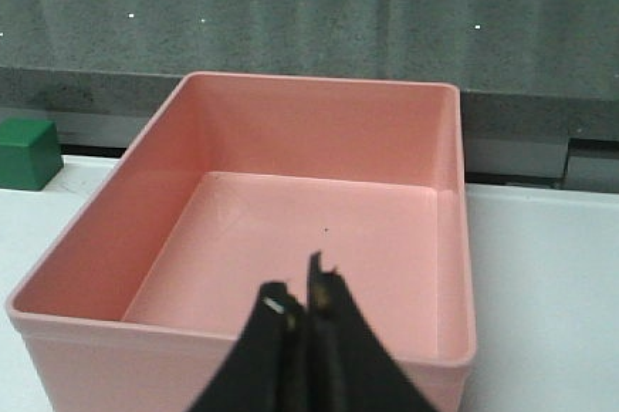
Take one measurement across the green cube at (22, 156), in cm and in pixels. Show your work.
True span: about 6.7 cm
Edge pixels: (22, 118), (22, 189)
Span in pixels = 189 - 118 = 71 px
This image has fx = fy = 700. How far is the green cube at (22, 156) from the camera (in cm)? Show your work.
Distance from the camera = focal length * true span / span in pixels = 700 * 6.7 / 71 = 66.1 cm
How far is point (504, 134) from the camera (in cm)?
61.6
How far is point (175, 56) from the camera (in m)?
0.684
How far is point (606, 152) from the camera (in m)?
0.617
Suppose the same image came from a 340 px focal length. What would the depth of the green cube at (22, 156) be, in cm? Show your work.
Distance from the camera = focal length * true span / span in pixels = 340 * 6.7 / 71 = 32.1 cm
